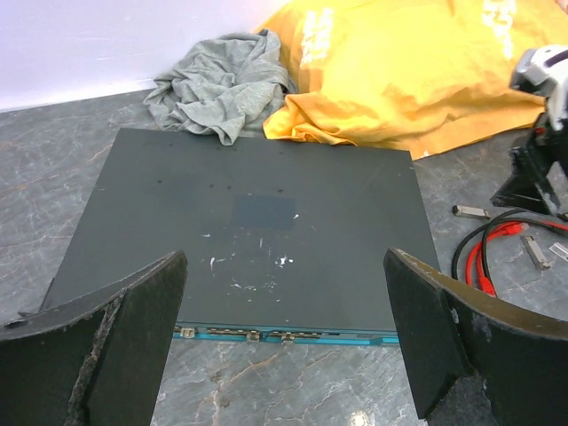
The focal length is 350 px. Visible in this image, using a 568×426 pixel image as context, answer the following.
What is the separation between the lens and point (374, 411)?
36.4cm

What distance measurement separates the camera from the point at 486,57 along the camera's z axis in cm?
54.4

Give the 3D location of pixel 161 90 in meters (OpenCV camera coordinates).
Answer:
(-0.220, -0.214, 0.598)

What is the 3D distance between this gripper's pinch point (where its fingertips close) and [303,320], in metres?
0.240

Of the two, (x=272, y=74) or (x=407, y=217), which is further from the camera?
(x=272, y=74)

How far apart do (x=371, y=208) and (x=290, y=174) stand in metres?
0.120

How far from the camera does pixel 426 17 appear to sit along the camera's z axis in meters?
0.541

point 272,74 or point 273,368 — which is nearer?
point 273,368

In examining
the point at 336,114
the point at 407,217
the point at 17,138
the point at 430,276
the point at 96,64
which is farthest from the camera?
the point at 96,64

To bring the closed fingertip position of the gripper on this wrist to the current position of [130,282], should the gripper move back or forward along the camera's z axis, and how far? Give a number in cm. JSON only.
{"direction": "back", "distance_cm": 4.5}

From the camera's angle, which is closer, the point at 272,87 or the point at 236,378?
the point at 236,378

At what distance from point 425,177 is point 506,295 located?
21.4 centimetres

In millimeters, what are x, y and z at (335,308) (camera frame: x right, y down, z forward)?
(52, 103, 381)

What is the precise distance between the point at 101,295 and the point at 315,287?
314 millimetres

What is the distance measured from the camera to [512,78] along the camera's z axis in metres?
0.345

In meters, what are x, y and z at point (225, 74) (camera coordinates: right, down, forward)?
(-0.108, -0.241, 0.596)

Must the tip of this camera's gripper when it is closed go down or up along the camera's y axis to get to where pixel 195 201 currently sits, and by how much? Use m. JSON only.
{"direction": "up", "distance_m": 0.036}

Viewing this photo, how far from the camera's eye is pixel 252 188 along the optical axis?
0.468m

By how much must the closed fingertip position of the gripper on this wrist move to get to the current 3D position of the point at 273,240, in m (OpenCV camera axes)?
(-0.017, 0.013, 0.273)

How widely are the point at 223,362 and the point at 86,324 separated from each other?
33.2 centimetres

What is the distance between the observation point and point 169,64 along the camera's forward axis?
63.9 centimetres

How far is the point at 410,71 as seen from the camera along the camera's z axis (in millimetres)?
516

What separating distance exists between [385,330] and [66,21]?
63.4cm

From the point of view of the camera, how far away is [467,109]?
22.96 inches

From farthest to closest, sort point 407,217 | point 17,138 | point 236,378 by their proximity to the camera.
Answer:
point 17,138
point 407,217
point 236,378

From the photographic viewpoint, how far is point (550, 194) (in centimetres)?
36.9

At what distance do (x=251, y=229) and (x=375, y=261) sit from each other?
0.156m
